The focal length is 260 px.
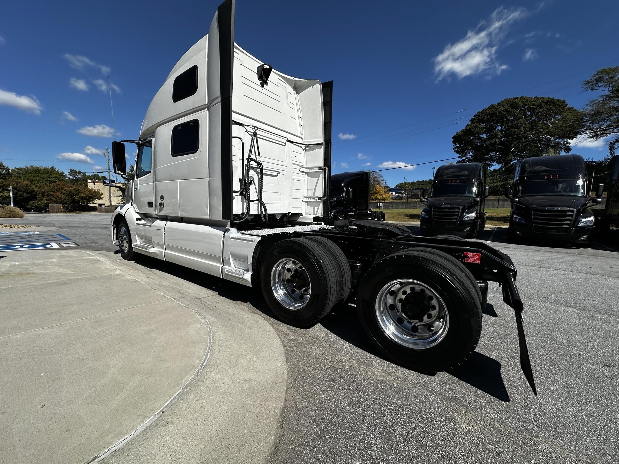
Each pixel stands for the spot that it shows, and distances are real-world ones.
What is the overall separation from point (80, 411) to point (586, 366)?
3.95 metres

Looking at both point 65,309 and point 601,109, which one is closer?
point 65,309

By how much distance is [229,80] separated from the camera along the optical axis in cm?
337

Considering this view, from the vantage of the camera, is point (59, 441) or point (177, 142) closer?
point (59, 441)

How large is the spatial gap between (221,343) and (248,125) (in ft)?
9.98

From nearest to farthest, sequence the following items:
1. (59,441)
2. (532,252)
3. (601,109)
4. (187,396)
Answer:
(59,441)
(187,396)
(532,252)
(601,109)

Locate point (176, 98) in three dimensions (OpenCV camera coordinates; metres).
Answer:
(-2.16, -2.17, 4.29)

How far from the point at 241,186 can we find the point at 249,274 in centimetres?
130

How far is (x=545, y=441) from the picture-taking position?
1561 millimetres

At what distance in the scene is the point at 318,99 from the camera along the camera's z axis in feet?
16.3

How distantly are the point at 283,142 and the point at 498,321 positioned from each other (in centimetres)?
411

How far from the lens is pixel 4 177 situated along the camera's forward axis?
4481cm

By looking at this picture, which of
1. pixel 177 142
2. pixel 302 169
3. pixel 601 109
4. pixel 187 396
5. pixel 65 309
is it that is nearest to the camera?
pixel 187 396

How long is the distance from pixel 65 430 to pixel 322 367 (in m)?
1.73

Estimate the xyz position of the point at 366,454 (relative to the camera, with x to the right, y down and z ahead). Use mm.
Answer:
(324, 1260, 1490)

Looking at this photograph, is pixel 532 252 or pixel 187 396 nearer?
pixel 187 396

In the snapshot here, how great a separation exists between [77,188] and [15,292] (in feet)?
177

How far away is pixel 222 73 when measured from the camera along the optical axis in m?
3.43

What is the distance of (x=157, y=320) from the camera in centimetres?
305

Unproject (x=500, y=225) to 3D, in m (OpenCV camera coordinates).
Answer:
(11.10, -0.36, 15.35)

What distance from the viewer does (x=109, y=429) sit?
158 centimetres

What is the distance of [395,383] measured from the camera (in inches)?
82.7

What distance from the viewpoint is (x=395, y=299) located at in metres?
2.47
